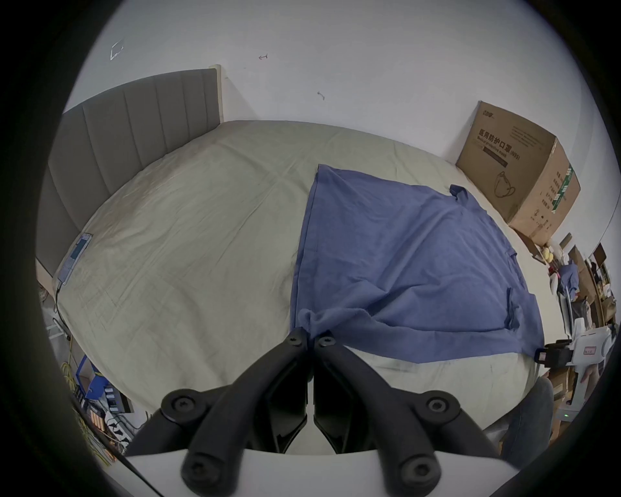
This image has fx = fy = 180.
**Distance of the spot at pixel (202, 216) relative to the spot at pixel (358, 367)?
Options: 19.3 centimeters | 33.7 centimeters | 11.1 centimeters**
33.7 centimeters

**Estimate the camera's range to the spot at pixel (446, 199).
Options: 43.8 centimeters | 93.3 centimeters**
43.8 centimeters

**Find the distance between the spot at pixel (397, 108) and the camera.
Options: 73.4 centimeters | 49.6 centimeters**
73.4 centimeters

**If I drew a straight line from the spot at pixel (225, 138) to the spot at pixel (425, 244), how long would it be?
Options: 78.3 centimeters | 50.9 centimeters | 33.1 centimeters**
78.3 centimeters

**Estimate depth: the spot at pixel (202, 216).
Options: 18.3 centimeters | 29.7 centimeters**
29.7 centimeters

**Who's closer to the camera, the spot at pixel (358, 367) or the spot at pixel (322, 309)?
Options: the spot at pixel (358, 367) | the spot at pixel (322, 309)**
the spot at pixel (358, 367)

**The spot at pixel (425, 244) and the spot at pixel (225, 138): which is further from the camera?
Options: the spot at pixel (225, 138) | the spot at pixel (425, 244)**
the spot at pixel (225, 138)

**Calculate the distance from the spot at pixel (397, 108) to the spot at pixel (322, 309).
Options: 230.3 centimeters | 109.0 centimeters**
109.0 centimeters

